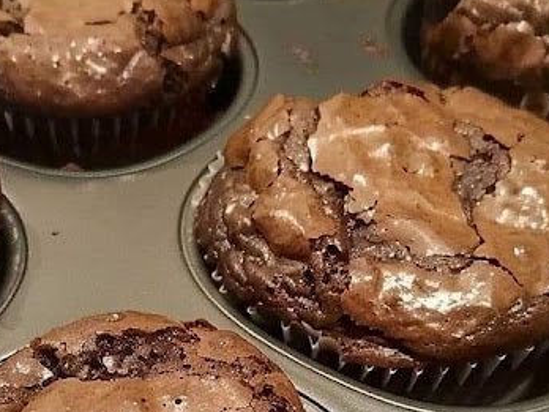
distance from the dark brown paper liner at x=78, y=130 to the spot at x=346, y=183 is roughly 5.4 cm
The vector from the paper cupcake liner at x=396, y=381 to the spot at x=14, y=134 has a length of 8.6 cm.
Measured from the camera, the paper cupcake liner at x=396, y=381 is 25.4 cm away.
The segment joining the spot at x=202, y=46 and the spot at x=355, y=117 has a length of 3.7 cm.
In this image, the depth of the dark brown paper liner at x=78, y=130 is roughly 28.2 cm.
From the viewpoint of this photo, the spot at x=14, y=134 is 28.8 cm away.
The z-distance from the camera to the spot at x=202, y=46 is 28.3 cm.
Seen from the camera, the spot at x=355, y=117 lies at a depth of 26.2 cm.
